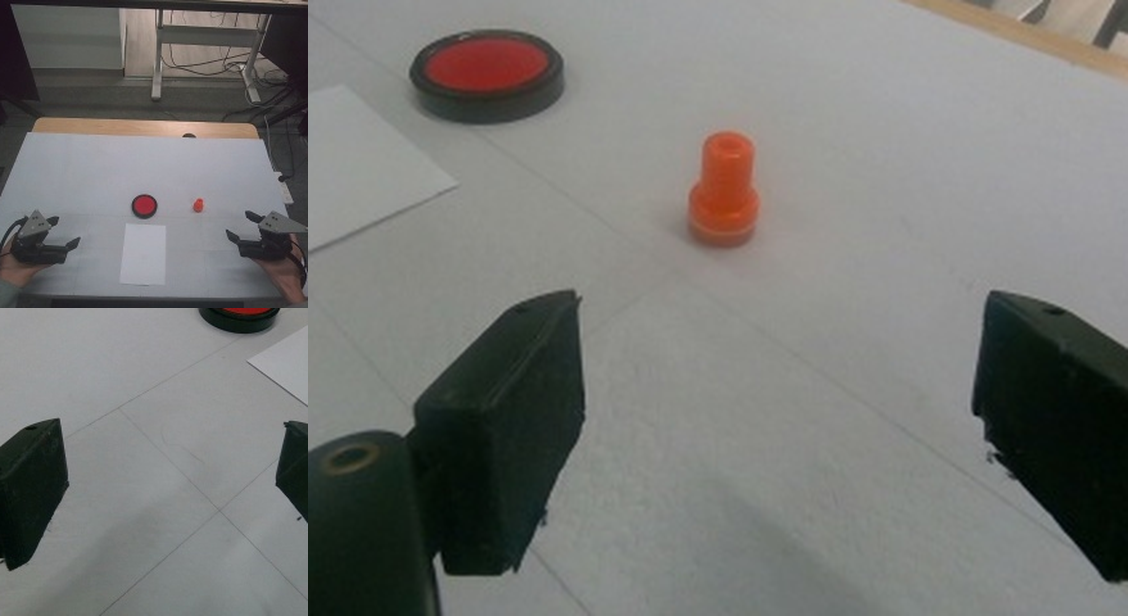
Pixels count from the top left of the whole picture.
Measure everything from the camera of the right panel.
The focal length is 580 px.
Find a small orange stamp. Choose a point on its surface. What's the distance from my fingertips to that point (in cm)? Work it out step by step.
Where the fingertips would meet: pixel (773, 339), depth ≈ 11.2 cm
Small orange stamp: pixel (725, 187), depth ≈ 19.9 cm
Forward = object depth − fingertip depth = 19.9 − 11.2 = 8.7 cm
Right of the fingertips ≈ -1.0 cm
Down from the fingertips ≈ -4.6 cm
Total distance = √(forward² + right² + down²) = √(8.7² + (-1.0)² + (-4.6)²) = 9.9 cm
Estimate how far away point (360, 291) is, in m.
0.19
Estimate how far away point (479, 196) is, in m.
0.22
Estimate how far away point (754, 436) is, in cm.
16.3
